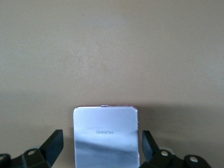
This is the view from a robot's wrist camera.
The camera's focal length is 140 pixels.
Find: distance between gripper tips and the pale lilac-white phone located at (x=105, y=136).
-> 1.5 cm.
